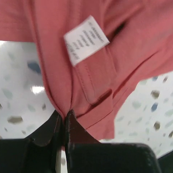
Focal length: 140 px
(1) Looking at the gripper, is the salmon-pink t-shirt at column 135, row 43 off to its left or its right?
Solution: Right
(2) how far is the salmon-pink t-shirt at column 135, row 43 in front of gripper along the direction its pointing
Solution: 5.6 cm
